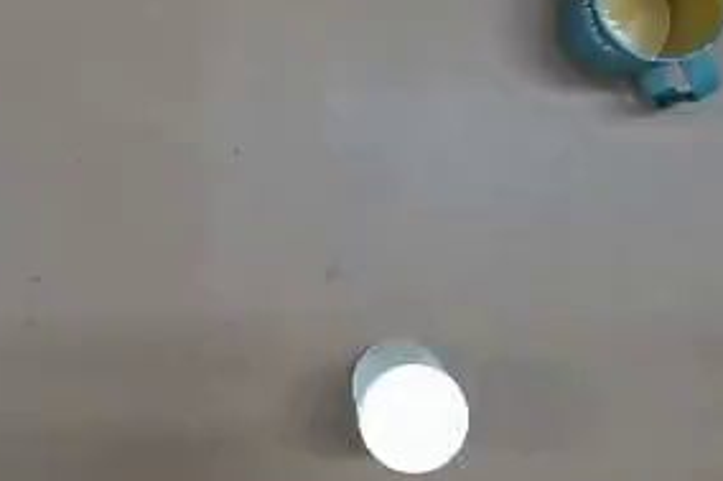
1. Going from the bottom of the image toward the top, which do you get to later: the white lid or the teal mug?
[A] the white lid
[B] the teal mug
B
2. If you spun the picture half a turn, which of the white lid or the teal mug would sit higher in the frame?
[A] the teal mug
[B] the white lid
B
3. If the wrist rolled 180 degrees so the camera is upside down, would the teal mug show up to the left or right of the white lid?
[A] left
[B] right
A
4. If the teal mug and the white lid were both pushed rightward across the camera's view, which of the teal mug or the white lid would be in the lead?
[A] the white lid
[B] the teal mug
B
